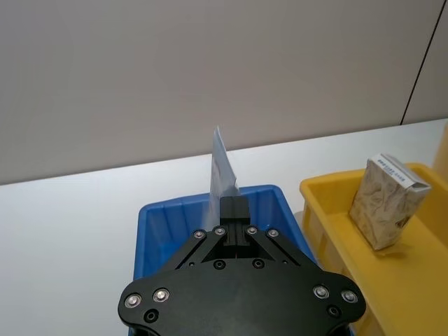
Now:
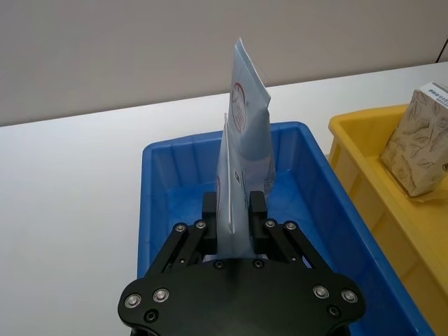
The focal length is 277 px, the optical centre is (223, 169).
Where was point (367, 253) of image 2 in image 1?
hidden
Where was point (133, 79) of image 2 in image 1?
[131, 143]
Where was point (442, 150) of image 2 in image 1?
[392, 211]
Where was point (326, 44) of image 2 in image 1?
[300, 112]
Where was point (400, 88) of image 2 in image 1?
[367, 148]
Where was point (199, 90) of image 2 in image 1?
[190, 151]
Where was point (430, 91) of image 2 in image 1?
[378, 161]
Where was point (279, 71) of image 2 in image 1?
[261, 134]
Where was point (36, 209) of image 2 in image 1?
[37, 265]
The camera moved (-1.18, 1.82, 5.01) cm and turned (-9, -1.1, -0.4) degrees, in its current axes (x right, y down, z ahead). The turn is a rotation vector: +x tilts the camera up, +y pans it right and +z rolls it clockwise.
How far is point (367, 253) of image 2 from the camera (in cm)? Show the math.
Same point in image 1: hidden, so can't triangulate
Depth by eye ≈ 20.3 cm
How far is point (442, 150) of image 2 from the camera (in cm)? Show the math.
Same point in image 1: (392, 211)
Lens distortion: small
Without the rotation = (392, 211) rotated by (9, 1.1, 0.4) degrees = (397, 169)
Parallax in x = 397 - 442 = -45 px
Pixels from centre = 397 - 223 = 174 px
Depth = (focal length * move right - pixels from centre * move ahead) / parallax = (277 * (-1.18) - 174 * 5.01) / (-45) = (-326.86 - 871.74) / (-45) = -1198.6 / (-45) = 26.6 cm
